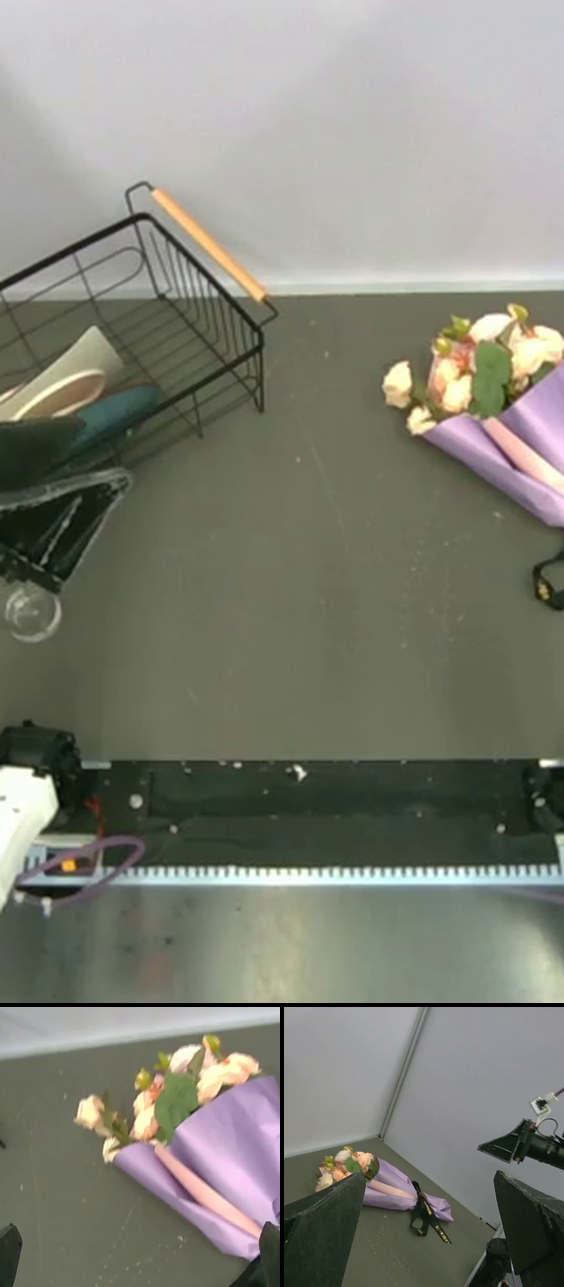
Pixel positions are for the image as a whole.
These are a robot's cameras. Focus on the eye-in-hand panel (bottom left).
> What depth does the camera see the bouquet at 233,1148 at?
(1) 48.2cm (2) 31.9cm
1
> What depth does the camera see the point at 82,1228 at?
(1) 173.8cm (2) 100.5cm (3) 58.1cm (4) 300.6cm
3
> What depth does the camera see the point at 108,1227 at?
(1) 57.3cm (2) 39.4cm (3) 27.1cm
1
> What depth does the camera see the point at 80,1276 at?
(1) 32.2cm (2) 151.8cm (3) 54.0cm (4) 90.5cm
3
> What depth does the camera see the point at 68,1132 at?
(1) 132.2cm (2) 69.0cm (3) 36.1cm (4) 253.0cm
2
